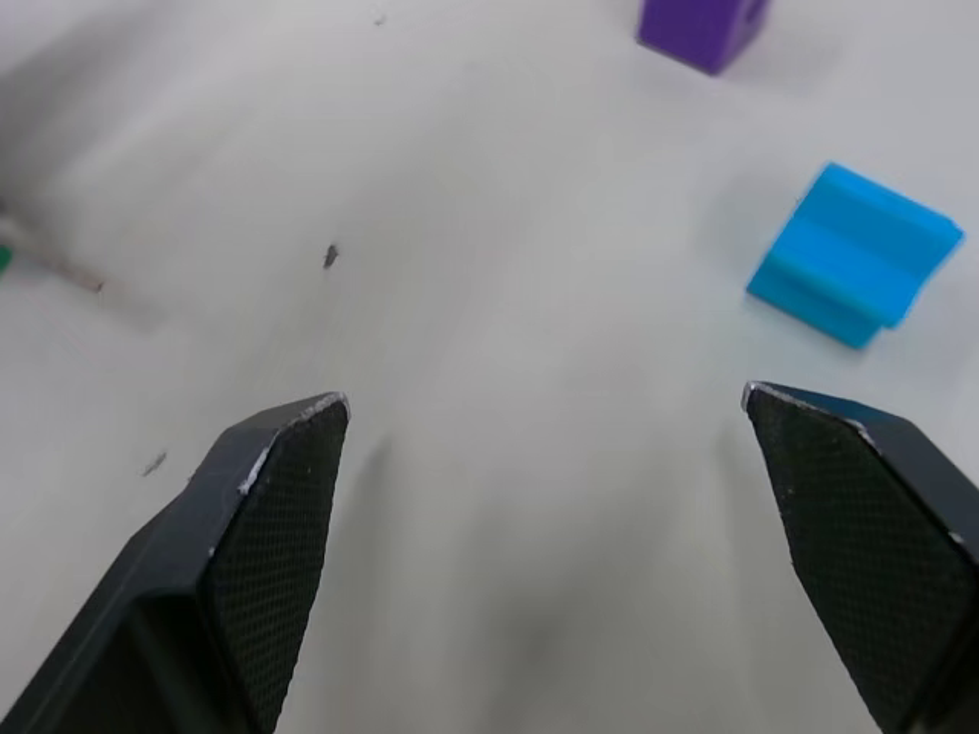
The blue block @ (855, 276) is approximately three centimetres in width.
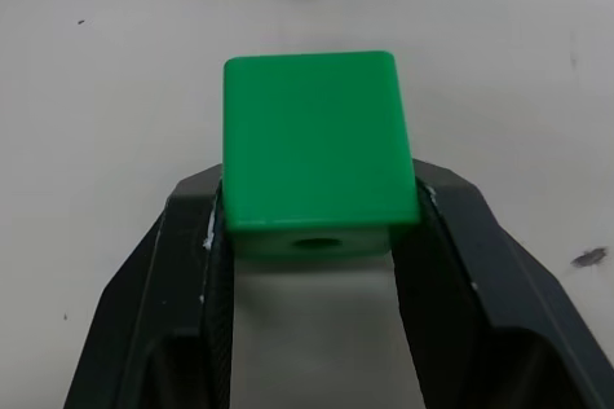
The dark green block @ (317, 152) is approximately three centimetres in width.
